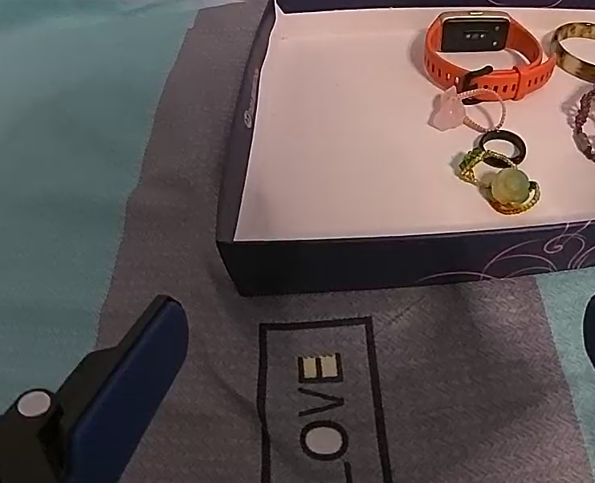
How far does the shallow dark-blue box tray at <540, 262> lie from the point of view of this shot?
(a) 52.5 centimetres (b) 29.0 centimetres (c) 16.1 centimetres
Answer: c
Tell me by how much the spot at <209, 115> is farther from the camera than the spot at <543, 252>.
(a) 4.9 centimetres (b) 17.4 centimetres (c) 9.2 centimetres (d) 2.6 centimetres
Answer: c
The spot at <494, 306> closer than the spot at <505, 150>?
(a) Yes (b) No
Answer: a
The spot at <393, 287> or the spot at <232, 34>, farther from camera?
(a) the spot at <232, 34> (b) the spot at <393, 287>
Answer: a
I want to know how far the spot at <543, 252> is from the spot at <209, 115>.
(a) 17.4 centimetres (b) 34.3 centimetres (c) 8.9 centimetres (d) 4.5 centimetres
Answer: a
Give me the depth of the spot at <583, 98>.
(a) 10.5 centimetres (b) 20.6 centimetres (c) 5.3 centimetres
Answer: b
